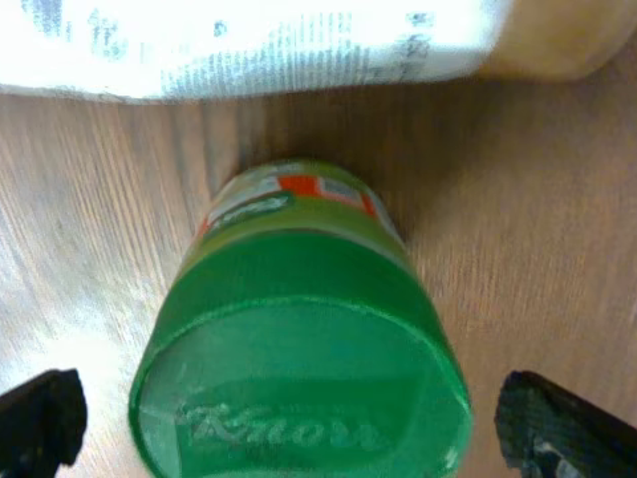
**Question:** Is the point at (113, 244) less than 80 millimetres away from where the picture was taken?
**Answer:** No

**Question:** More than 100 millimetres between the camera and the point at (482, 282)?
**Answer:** Yes

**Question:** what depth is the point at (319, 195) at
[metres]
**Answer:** It's about 0.110 metres away.

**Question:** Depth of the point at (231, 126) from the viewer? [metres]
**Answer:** Looks like 0.139 metres.

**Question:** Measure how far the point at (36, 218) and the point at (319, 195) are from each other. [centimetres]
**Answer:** Looks like 10.9 centimetres.

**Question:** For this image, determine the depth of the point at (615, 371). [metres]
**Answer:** Its depth is about 0.194 metres.

